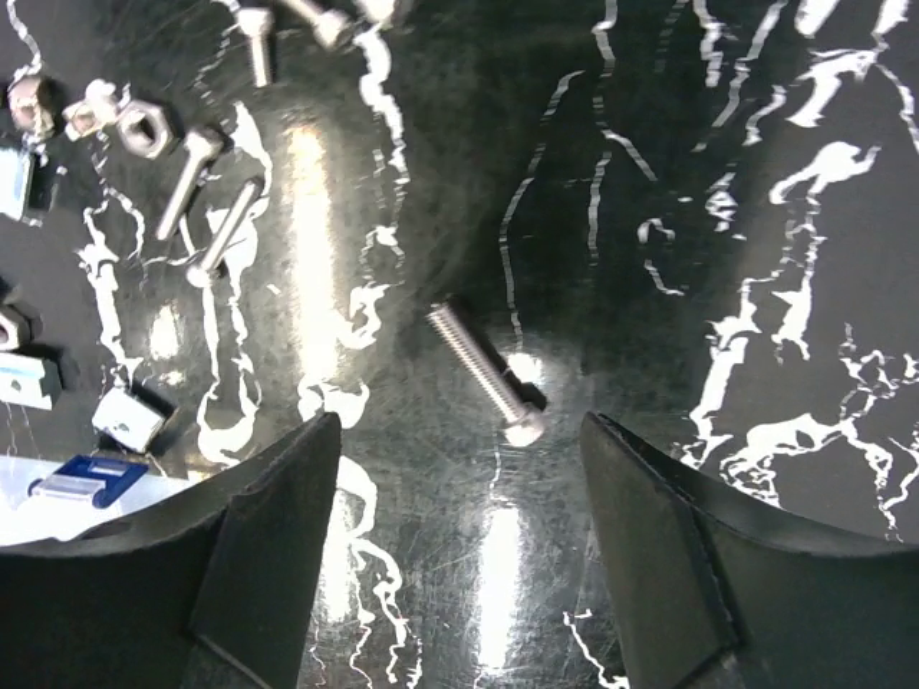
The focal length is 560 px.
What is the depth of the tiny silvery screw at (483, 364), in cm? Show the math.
Physical span ≈ 4.8 cm
Edges: (444, 303), (533, 440)
Apparent span = sqrt((533 - 444)^2 + (440 - 303)^2) = 163 px
Distance from the camera = focal length * physical span / apparent span = 560 * 4.8 / 163 = 16.5 cm
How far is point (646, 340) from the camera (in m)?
0.16
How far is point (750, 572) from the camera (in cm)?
6.1
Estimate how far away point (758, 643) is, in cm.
6.2
